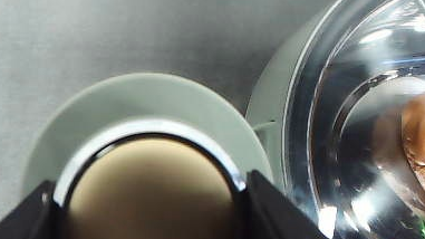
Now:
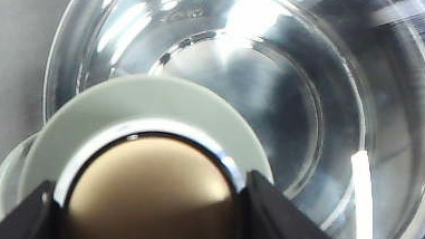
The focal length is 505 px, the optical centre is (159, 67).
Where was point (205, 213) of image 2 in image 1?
moved
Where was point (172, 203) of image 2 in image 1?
moved
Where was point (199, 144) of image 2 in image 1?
moved
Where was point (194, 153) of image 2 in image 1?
moved
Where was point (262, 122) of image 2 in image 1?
out of view
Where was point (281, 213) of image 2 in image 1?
on the gripper
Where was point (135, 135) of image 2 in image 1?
moved
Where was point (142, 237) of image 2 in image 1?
on the gripper
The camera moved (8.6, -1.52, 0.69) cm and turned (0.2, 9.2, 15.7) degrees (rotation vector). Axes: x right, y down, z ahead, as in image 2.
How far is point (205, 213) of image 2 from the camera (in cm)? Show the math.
Match in image 1: it moved, so can't triangulate
Depth by eye ≈ 9.1 cm
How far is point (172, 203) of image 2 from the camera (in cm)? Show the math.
Match in image 1: it moved, so can't triangulate
Depth by eye ≈ 9.1 cm
